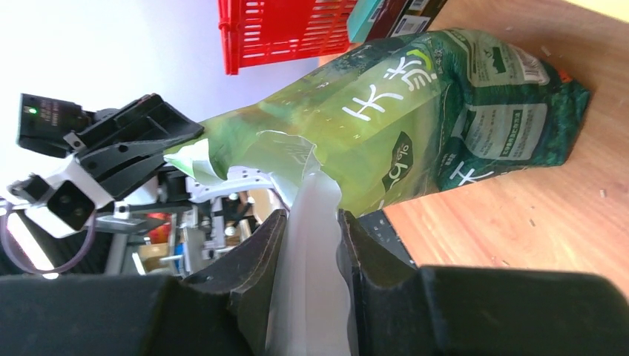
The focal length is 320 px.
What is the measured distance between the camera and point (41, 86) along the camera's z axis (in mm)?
747

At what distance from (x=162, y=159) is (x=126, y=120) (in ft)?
0.19

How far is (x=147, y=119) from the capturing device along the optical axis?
323mm

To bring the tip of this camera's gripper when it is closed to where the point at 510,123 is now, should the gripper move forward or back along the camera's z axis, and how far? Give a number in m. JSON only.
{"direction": "forward", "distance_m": 0.069}

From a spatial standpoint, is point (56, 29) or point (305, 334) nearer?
point (305, 334)

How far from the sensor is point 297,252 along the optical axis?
0.375ft

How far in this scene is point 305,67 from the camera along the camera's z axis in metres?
0.89

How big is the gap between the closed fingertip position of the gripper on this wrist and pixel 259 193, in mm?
1158

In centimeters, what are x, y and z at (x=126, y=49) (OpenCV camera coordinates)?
(-43.7, -30.0, 74.6)

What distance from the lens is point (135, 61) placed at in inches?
30.26

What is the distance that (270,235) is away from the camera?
10.5 cm

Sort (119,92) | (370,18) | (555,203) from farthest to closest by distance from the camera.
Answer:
(119,92) → (370,18) → (555,203)

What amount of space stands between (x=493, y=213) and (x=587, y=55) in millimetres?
159

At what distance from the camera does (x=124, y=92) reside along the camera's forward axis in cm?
80.3

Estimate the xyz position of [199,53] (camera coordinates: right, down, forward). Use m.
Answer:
(-0.281, -0.309, 0.795)

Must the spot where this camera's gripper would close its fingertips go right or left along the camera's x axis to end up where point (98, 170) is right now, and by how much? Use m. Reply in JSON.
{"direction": "left", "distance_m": 0.199}

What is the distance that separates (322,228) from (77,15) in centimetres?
84.0

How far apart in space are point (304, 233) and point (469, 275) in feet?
0.30

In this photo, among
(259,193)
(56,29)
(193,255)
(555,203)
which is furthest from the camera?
(259,193)

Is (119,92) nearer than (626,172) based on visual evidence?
No

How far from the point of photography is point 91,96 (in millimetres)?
789

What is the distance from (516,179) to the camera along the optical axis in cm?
29.7

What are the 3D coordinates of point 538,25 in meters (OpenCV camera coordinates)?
(0.189, -0.126, 0.262)

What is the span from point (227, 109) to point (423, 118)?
2.609 ft

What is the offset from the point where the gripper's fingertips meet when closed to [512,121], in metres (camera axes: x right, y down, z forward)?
(0.145, -0.056, 0.069)

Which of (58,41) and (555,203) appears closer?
(555,203)

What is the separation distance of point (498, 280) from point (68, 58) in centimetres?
94.7
